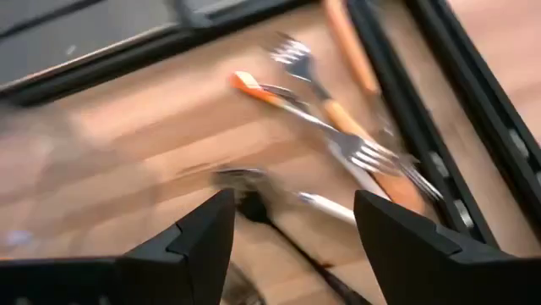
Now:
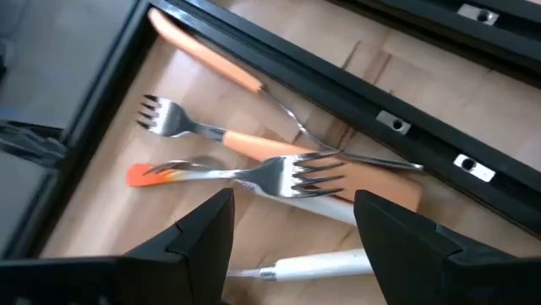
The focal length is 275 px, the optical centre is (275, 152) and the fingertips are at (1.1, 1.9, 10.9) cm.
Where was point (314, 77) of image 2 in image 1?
[411, 111]
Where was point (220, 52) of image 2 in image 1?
[360, 50]
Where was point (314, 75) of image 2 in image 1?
[411, 111]
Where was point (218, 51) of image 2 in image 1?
[359, 48]
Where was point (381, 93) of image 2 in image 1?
[443, 145]
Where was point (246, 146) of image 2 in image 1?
[341, 116]
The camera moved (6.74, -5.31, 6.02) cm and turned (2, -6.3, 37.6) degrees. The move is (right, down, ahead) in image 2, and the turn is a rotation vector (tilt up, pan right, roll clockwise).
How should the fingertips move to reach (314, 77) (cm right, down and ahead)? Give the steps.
In image 1: (411, 111)
Lens distortion: small
With the camera's turn undone = (411, 111) rotated by (-2, 6.3, -37.6) degrees = (393, 31)
Shift in x = 393 - 314 = 79 px
Pixels from centre = 393 - 275 = 118 px
Depth = (focal length × move right - pixels from centre × move ahead) / shift = (275 × 6.74 - 118 × 6.02) / 79 = (1853.5 - 710.36) / 79 = 1143.14 / 79 = 14.5 cm
Right of the camera = (x - centre x) × depth / focal length = (314 - 275) × 14.5 / 275 = 2.1 cm
Down from the camera = (y - centre y) × depth / focal length = (77 - 152) × 14.5 / 275 = -4.0 cm
From the fingertips = (right, down, depth) - fingertips = (2.1, -4.0, 14.5) - (1.1, 1.9, 10.9) = (1.0, -5.9, 3.6) cm
Would closing now pinch that exact spot? no
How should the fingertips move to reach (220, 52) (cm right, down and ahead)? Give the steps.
In image 1: (360, 50)
Lens distortion: small
With the camera's turn undone = (360, 50) rotated by (-2, 6.3, -37.6) degrees = (311, 17)
Shift in x = 311 - 220 = 91 px
Pixels from centre = 311 - 275 = 36 px
Depth = (focal length × move right - pixels from centre × move ahead) / shift = (275 × 6.74 - 36 × 6.02) / 91 = (1853.5 - 216.72) / 91 = 1636.78 / 91 = 18.0 cm
Right of the camera = (x - centre x) × depth / focal length = (220 - 275) × 18.0 / 275 = -3.6 cm
Down from the camera = (y - centre y) × depth / focal length = (52 - 152) × 18.0 / 275 = -6.5 cm
From the fingertips = (right, down, depth) - fingertips = (-3.6, -6.5, 18.0) - (1.1, 1.9, 10.9) = (-4.7, -8.4, 7.1) cm
Would closing now pinch that exact spot? no
